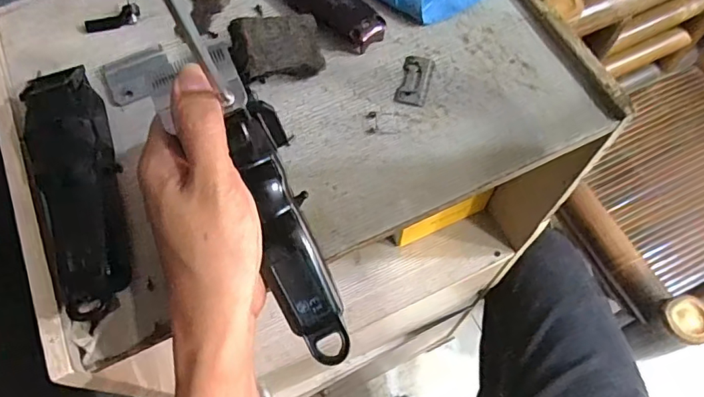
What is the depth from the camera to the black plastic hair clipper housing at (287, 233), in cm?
30.6
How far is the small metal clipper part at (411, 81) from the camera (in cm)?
37.3
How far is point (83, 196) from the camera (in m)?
0.302
